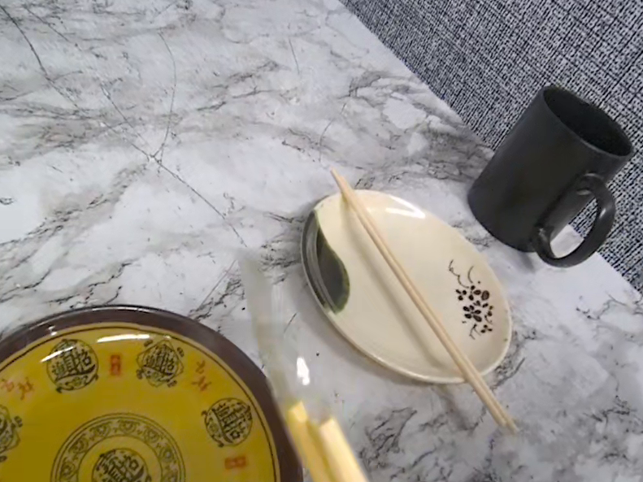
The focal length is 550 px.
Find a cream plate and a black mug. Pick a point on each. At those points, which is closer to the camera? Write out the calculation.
Cream plate: at (368, 308), depth: about 33.0 cm
Black mug: at (558, 159), depth: about 38.8 cm
Depths: 33.0 < 38.8
Closer to the camera: cream plate
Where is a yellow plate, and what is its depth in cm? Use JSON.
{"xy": [108, 464], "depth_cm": 22.6}
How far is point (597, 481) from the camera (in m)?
0.320
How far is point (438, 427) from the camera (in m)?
0.302
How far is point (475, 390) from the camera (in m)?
0.303
